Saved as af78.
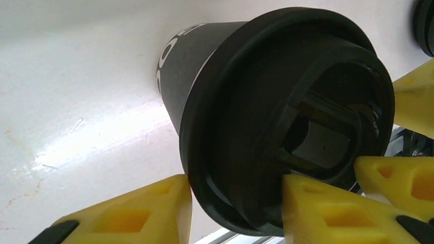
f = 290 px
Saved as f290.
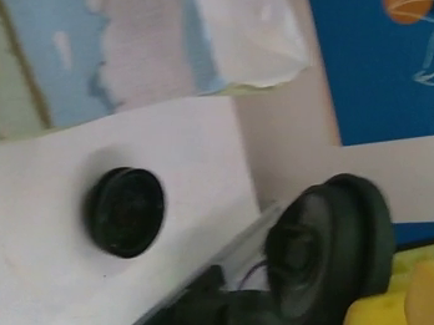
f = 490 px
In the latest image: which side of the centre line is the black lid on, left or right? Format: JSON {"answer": "left"}
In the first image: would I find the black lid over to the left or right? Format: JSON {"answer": "right"}
